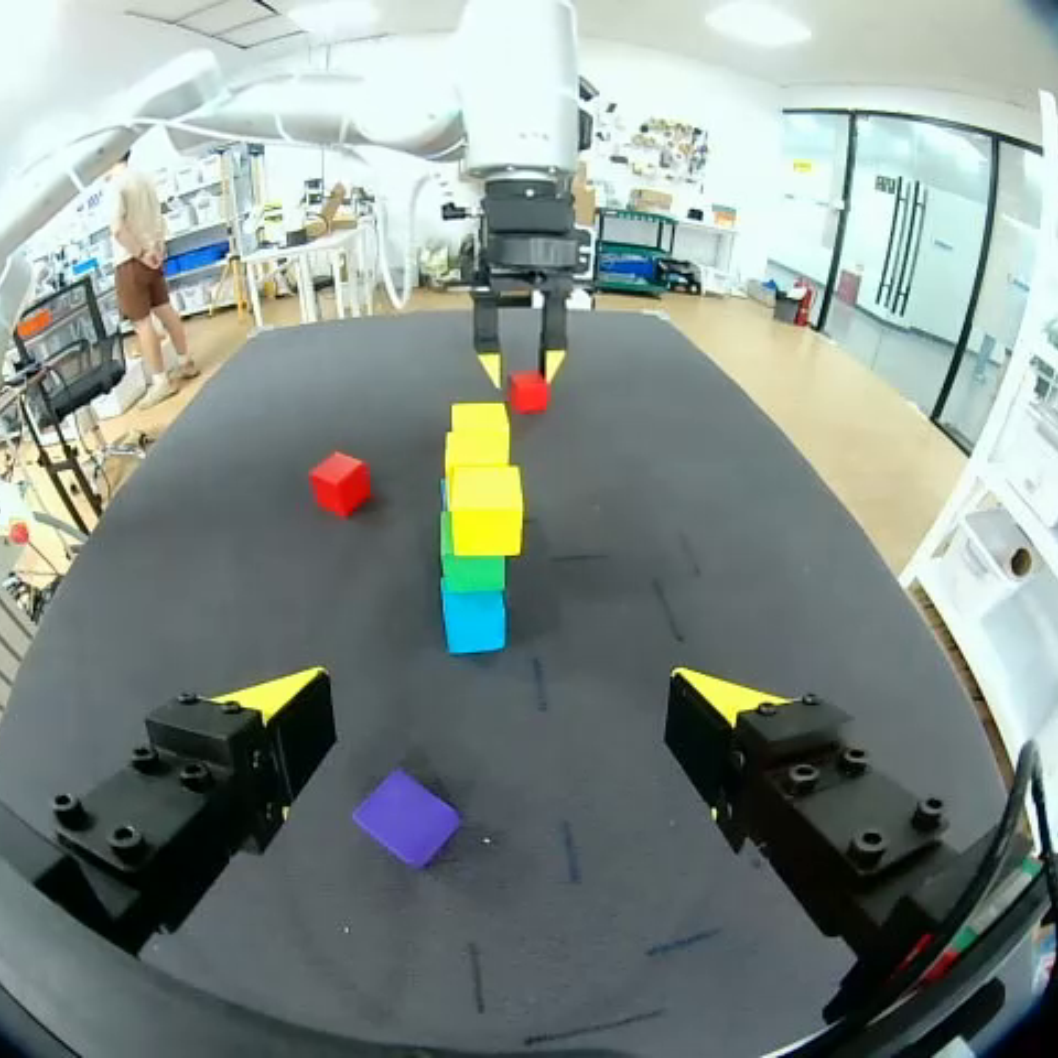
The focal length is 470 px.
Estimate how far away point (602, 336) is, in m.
0.611
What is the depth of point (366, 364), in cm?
52.4
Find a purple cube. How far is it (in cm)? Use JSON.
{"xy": [402, 814], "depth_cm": 14.8}
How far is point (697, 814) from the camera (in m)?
0.171
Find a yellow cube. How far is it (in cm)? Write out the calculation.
Pixel: (486, 494)
Endpoints: (487, 468), (487, 556)
Size in pixels = 556 − 468 = 88 px
Physical size ≈ 4.0 cm
Depth = focal length × physical size / size in pixels = 470 × 4.0 / 88 = 21.4 cm
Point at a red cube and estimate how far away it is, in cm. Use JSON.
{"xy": [338, 479], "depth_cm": 30.5}
